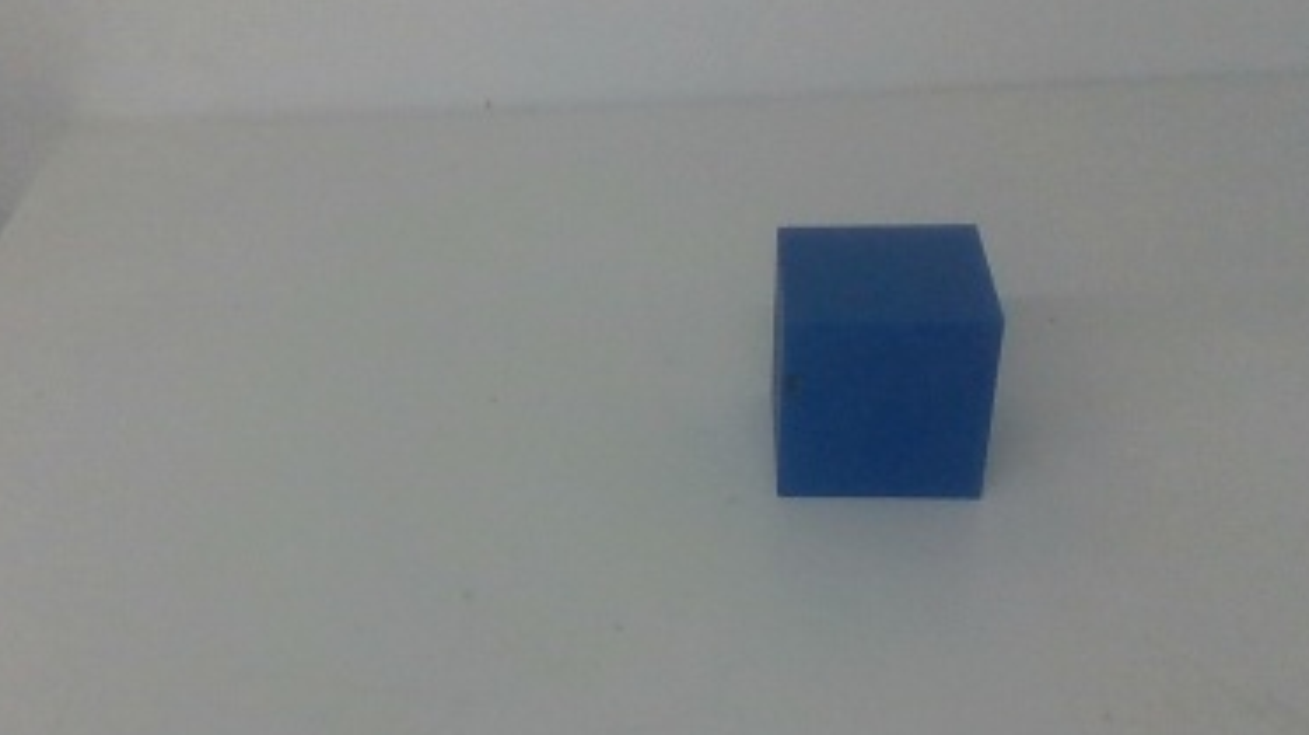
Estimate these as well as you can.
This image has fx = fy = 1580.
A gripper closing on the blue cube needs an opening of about 49mm.
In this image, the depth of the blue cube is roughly 353mm.
